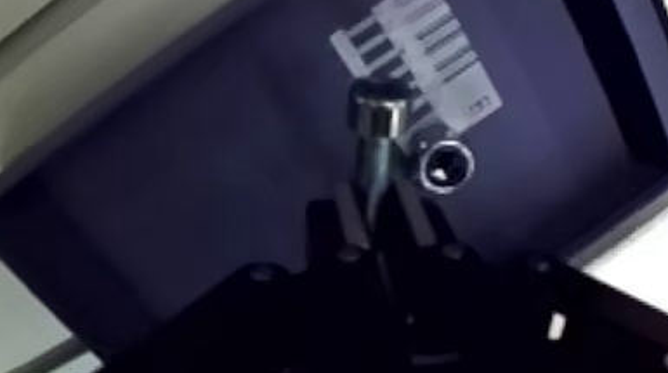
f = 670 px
1. Pixel column 648, row 328 vs pixel column 42, row 25, which is nearer the lens?
1. pixel column 648, row 328 2. pixel column 42, row 25
1
2. Roughly how far is pixel column 248, row 120 from pixel column 557, row 111 in the actual scene?
1. 5 cm 2. 10 cm
2
3. Work out how far pixel column 174, row 0 is from the camera's viewpoint.
1. 28 cm 2. 19 cm
2
4. How far is pixel column 557, row 111 from me, looking through this camera?
1. 43 cm 2. 21 cm
2
5. depth from camera for pixel column 248, row 120
1. 20 cm 2. 35 cm
1
6. Give me the direct distance from pixel column 174, row 0 to pixel column 42, row 25.
1. 1 cm 2. 2 cm 3. 3 cm 4. 4 cm
4
